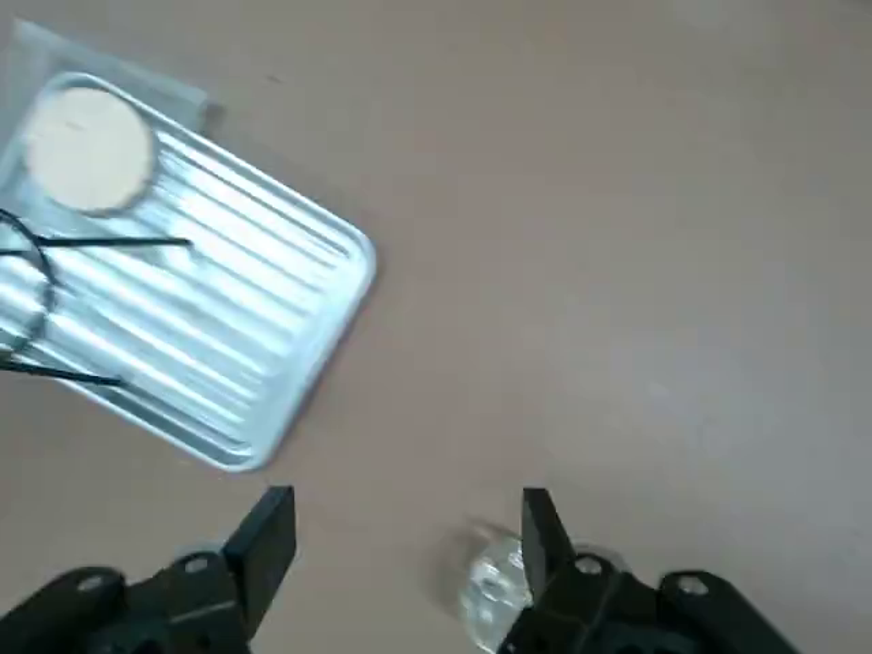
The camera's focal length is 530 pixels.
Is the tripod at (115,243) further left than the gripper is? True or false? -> true
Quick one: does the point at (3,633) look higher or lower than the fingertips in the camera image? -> lower
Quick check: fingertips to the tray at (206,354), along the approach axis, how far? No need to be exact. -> 23 cm
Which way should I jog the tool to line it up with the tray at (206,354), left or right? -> left
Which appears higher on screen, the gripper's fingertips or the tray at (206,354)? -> the tray at (206,354)
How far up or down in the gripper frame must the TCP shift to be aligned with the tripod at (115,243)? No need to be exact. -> up by 9 cm
